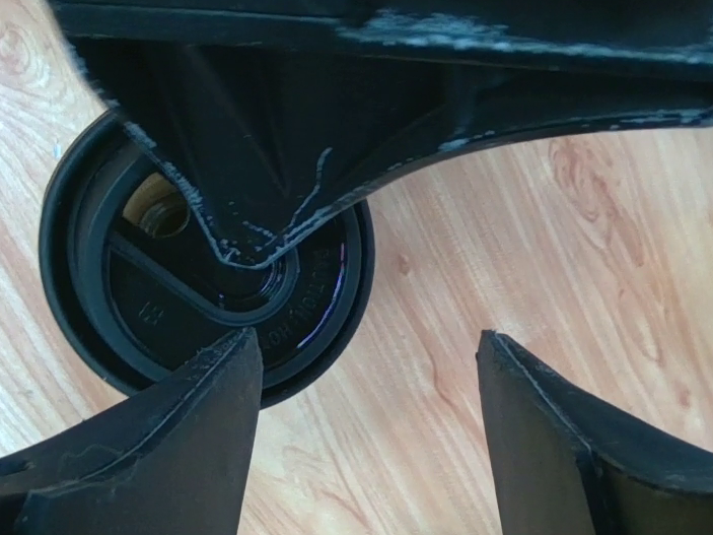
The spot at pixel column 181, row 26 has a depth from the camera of 4 inches.
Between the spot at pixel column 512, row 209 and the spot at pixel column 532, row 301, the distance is 2 inches.
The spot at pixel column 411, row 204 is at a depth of 12 inches.
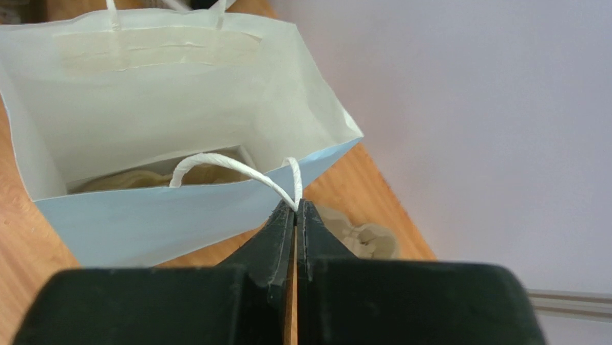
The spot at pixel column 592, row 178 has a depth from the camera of 18 inches.
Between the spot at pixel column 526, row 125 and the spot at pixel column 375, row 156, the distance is 11 inches.
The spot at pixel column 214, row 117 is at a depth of 15 inches.
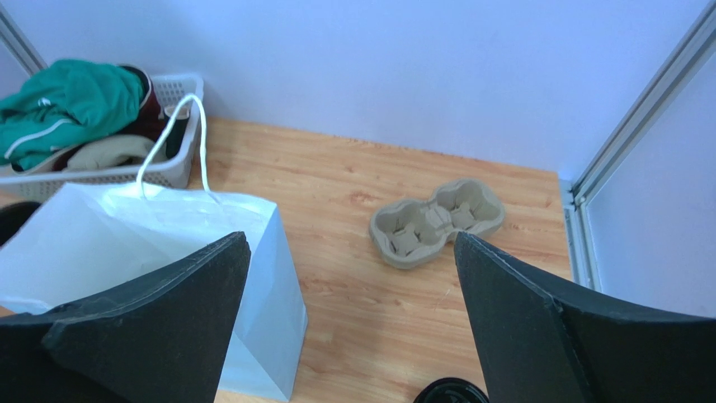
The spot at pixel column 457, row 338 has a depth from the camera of 20 inches.
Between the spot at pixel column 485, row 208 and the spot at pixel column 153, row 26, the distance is 27 inches.
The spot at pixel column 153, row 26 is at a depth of 26 inches.
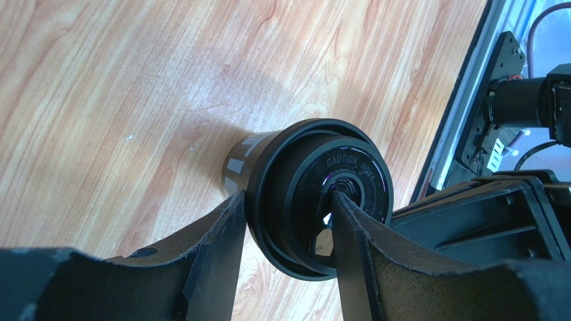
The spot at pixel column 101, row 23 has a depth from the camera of 7 inches.
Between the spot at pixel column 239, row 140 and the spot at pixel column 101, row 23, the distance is 4 inches.
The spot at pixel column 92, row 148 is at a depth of 7 inches.
